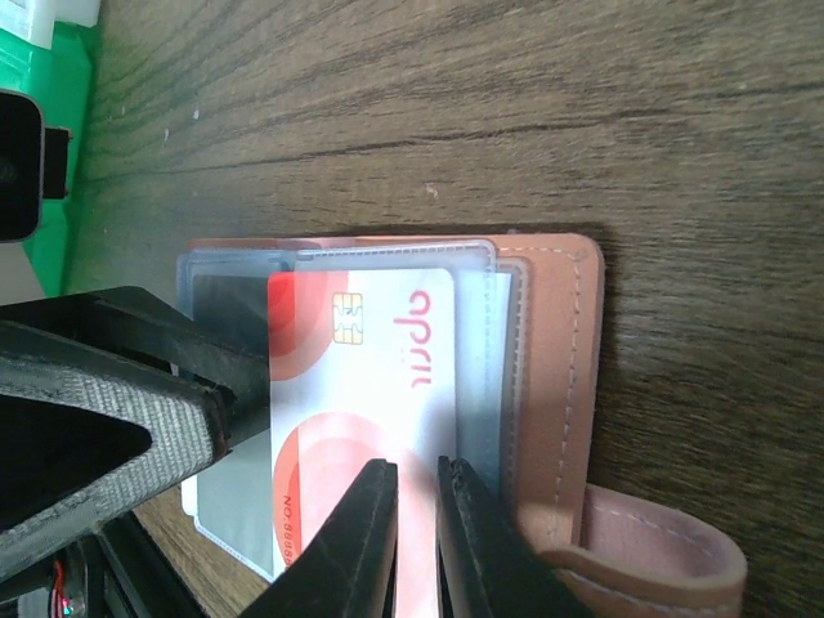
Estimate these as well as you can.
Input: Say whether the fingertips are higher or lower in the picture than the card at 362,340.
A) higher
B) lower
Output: B
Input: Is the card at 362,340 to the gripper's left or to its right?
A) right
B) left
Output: B
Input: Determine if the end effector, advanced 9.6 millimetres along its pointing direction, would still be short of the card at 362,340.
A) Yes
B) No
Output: A
